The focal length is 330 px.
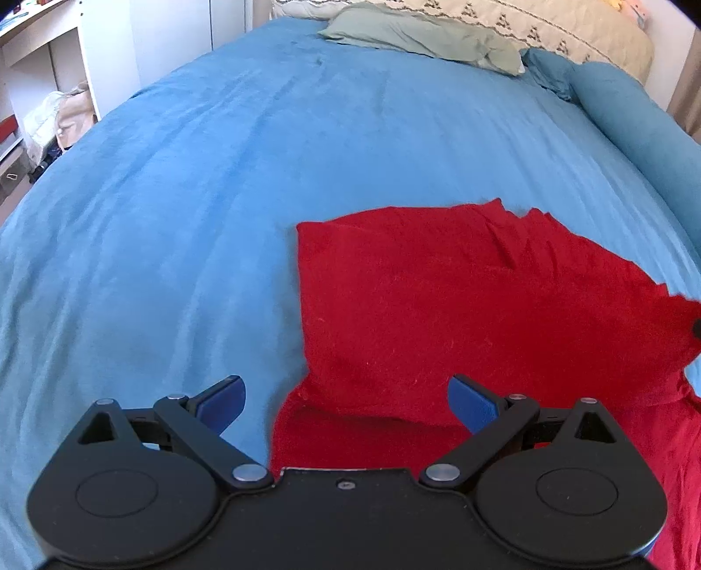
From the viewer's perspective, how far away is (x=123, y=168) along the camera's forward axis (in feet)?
1.003

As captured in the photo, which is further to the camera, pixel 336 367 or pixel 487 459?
pixel 336 367

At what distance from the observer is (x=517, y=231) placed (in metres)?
0.305

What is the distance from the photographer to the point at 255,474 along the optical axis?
2.34 inches

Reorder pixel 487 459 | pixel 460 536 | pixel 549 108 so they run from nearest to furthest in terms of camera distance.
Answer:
pixel 460 536, pixel 487 459, pixel 549 108

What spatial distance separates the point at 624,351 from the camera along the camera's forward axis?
0.762 feet

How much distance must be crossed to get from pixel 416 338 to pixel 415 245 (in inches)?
3.64

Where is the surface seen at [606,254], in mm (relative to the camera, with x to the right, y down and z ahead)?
(317, -64, 306)

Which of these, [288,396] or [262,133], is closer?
[288,396]

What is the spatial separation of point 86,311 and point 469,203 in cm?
38.6

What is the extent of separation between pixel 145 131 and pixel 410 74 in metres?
0.547

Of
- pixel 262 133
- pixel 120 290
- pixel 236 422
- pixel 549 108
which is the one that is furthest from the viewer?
pixel 549 108

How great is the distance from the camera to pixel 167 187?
11.55 inches

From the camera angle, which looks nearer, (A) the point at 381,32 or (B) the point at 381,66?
(B) the point at 381,66

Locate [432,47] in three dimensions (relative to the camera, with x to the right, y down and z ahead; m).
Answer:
(0.247, -0.763, 0.714)

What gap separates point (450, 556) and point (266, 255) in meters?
0.247

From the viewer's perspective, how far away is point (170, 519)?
0.138ft

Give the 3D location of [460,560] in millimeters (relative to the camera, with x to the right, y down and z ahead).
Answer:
(18, 40, 38)

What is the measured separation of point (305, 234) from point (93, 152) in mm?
361

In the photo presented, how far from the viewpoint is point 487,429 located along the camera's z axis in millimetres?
76

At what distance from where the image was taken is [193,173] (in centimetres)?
30.9

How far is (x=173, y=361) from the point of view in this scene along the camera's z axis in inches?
7.74

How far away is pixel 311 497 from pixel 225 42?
4.739ft
